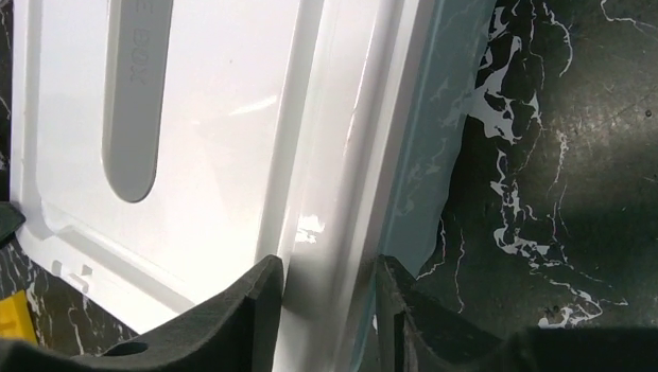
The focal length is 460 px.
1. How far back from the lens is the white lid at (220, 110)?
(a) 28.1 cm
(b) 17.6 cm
b
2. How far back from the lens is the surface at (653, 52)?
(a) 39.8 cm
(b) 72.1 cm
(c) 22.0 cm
c
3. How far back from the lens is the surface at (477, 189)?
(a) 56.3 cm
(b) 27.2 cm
b
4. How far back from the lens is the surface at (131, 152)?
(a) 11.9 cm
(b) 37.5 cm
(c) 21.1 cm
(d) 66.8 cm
c
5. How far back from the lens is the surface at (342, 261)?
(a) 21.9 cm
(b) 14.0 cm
b
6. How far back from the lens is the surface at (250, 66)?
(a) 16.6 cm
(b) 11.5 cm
a
